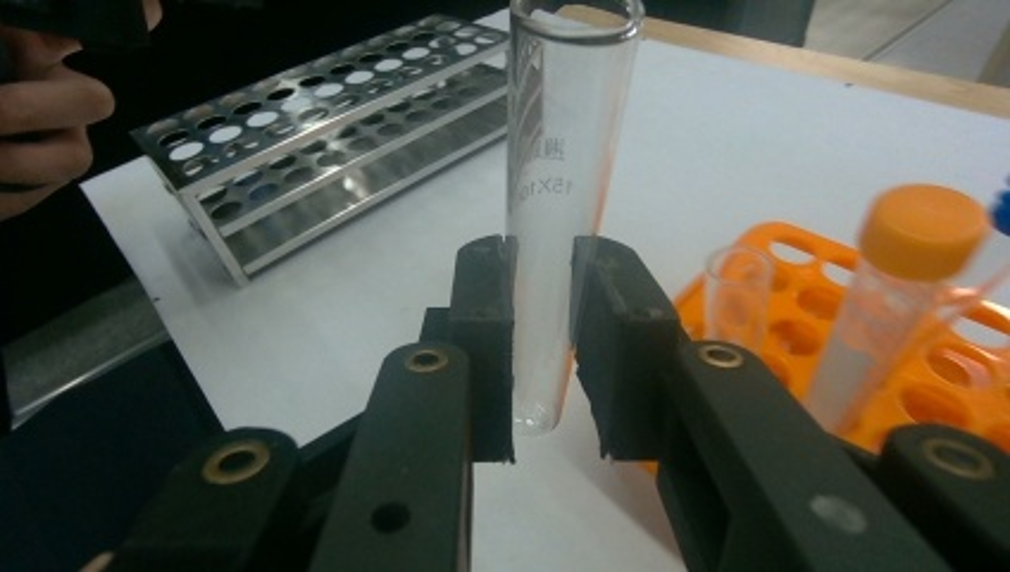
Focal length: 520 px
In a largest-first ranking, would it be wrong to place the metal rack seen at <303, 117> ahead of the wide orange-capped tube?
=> no
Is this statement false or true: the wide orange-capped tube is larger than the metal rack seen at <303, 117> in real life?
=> false
